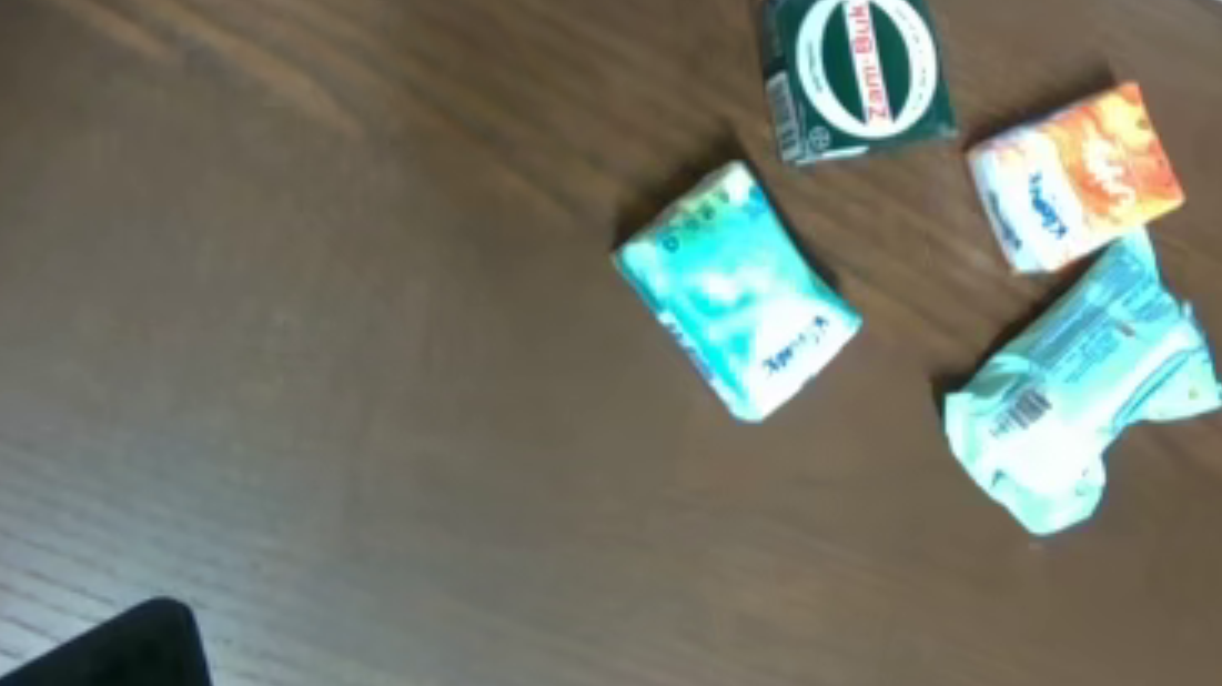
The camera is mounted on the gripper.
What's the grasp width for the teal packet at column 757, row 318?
I'd estimate 1.9 inches.
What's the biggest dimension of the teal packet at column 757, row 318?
It's 2.9 inches long.
